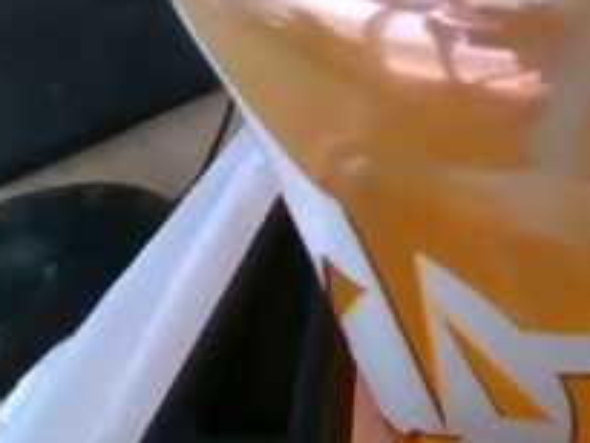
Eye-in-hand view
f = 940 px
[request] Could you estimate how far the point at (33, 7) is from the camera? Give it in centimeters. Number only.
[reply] 44.1
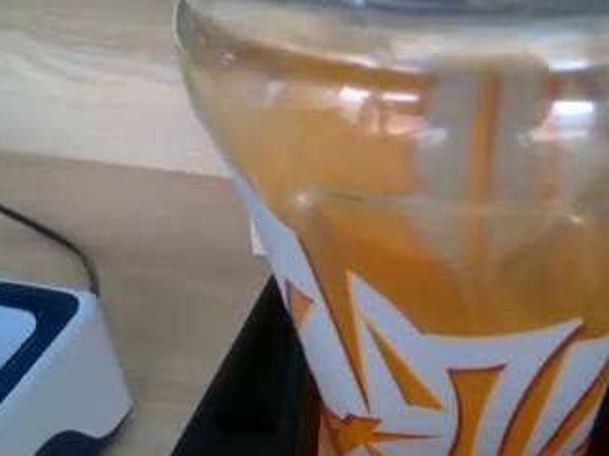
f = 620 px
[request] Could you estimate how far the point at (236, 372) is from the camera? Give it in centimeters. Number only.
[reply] 9.1
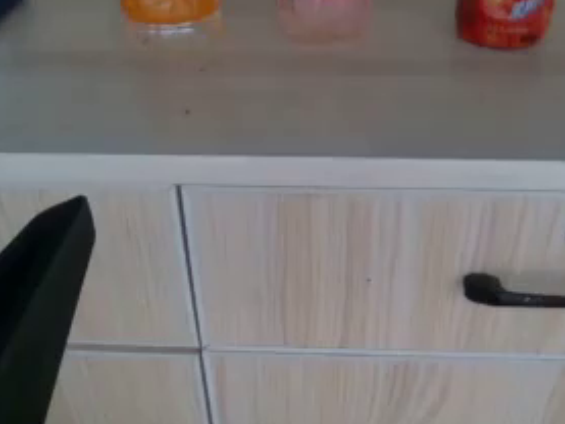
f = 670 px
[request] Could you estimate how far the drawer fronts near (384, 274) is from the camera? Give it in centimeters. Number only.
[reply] 39.3
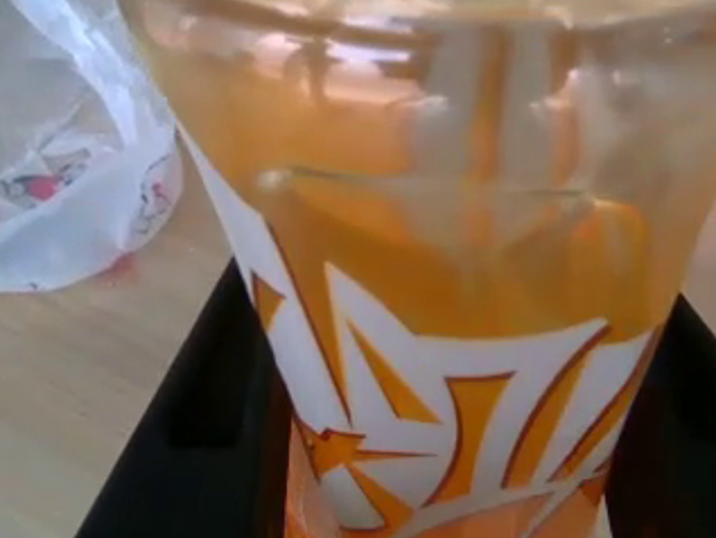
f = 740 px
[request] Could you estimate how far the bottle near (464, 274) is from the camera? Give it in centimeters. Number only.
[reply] 6.9
